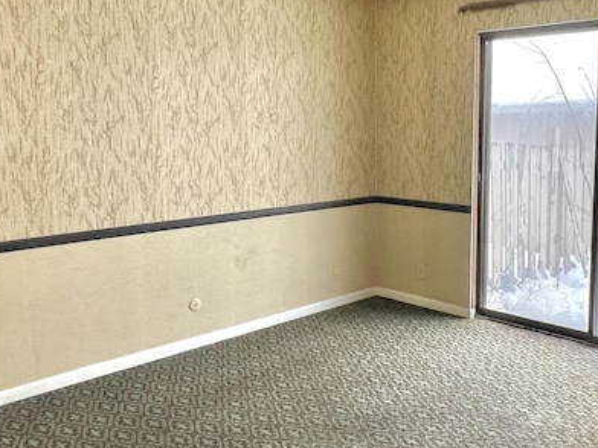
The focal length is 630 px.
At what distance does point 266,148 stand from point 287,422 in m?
2.00

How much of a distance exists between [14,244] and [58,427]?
0.96 metres

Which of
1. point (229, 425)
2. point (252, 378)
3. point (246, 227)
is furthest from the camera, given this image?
point (246, 227)

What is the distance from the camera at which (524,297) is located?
437 cm

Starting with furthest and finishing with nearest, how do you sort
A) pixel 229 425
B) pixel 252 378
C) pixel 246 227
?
1. pixel 246 227
2. pixel 252 378
3. pixel 229 425

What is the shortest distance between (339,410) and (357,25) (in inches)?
119

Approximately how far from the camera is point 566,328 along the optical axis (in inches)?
161

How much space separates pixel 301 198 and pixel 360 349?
4.09 feet

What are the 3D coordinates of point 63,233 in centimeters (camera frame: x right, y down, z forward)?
(-126, 5, 359)

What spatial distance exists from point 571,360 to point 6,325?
3.16 metres

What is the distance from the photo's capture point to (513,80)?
4243 mm

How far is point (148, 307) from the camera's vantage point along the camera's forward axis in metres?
3.96

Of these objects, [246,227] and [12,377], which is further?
[246,227]

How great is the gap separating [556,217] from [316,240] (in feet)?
5.74

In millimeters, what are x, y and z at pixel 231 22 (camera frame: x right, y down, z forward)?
(-437, -1320, 4144)

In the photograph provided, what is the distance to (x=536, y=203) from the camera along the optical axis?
420 cm

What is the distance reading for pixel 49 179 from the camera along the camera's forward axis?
11.6 feet

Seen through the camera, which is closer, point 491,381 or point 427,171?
point 491,381

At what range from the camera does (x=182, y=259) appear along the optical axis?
4086mm

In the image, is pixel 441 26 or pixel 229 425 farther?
pixel 441 26

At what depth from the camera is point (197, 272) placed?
4168 millimetres

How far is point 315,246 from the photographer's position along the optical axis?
15.7 feet

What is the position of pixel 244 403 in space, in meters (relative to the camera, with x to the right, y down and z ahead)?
(-0.27, 0.92, 3.33)
